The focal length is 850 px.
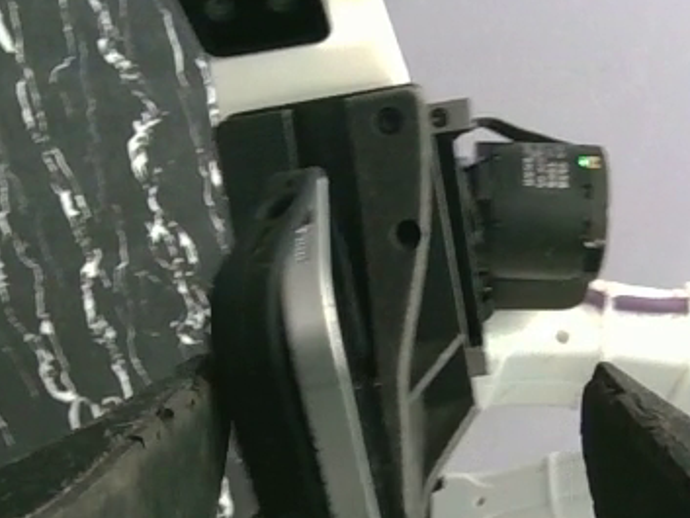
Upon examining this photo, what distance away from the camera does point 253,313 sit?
0.454ft

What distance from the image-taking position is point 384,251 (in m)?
0.219

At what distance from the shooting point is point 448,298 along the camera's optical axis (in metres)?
0.248

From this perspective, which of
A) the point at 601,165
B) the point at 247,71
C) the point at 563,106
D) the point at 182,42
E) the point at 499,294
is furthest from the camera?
the point at 563,106

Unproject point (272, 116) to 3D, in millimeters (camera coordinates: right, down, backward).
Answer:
(-19, -39, -236)

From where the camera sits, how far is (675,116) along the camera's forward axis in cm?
73.4

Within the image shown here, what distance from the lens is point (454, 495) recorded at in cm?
52.8

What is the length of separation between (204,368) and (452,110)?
5.58 inches

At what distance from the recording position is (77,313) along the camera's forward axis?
48.8 cm

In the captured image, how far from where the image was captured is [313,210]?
160mm

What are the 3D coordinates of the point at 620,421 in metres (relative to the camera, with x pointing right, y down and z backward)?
(0.039, 0.023, -0.115)

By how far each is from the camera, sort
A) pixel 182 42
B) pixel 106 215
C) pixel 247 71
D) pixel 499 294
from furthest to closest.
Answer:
pixel 182 42
pixel 106 215
pixel 499 294
pixel 247 71

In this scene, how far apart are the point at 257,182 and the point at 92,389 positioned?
0.290 metres

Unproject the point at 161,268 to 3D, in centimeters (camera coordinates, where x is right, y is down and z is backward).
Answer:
(-12.1, 0.7, -57.7)

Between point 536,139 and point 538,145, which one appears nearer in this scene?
point 538,145

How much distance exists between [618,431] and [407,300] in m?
0.100

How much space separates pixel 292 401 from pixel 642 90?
0.682 meters

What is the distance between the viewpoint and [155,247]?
1.901 ft

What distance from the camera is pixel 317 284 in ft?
0.464

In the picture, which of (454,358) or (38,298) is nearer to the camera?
(454,358)

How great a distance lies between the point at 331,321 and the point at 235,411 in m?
0.022

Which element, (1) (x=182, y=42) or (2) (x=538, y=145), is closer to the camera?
(2) (x=538, y=145)

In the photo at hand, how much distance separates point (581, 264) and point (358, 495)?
20.4cm
